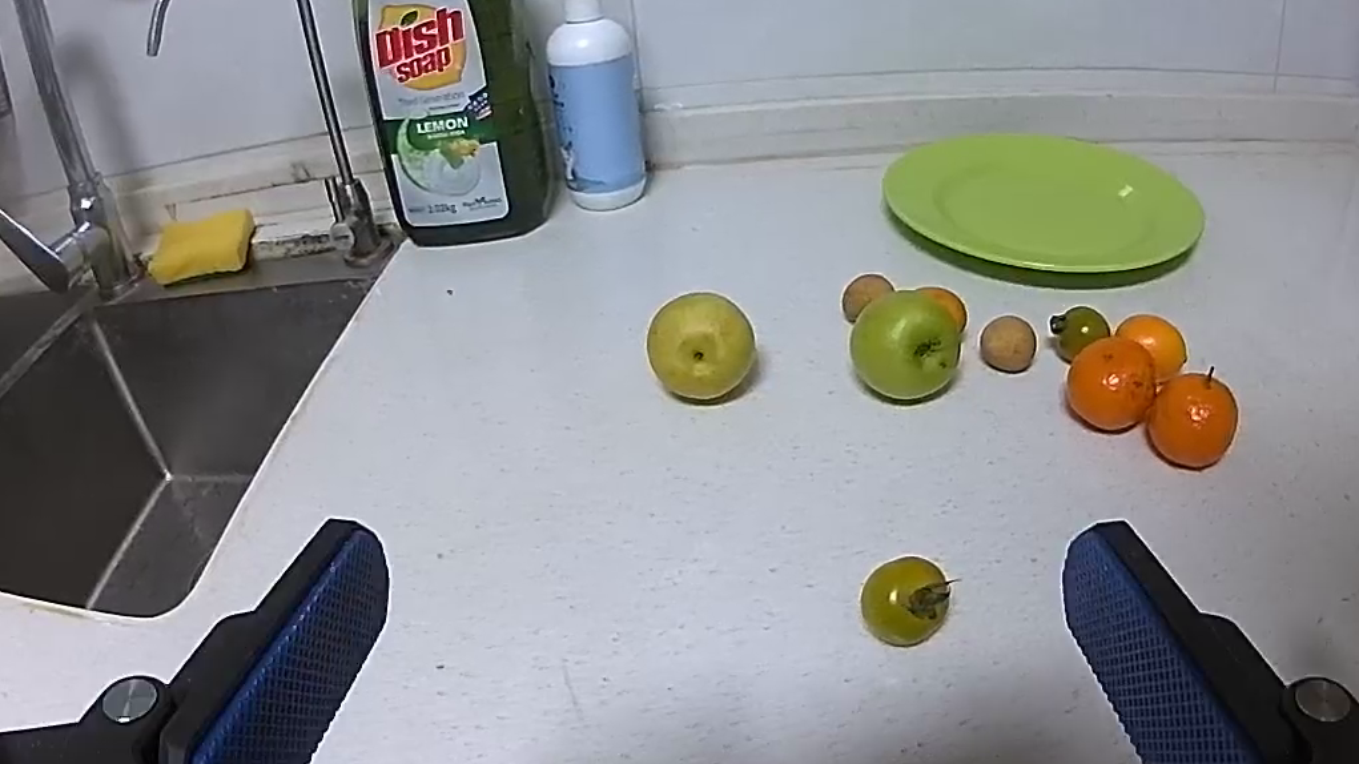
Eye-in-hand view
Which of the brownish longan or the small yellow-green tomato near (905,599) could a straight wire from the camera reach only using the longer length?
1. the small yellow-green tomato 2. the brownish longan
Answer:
2
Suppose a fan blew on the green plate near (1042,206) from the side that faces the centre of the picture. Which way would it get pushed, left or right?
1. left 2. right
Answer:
2
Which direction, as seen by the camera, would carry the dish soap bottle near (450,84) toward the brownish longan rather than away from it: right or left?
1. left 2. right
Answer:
2
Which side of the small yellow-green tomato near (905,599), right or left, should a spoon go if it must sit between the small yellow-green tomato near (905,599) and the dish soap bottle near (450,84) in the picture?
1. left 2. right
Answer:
1
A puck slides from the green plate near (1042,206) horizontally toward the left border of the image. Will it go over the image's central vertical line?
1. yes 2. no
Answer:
1
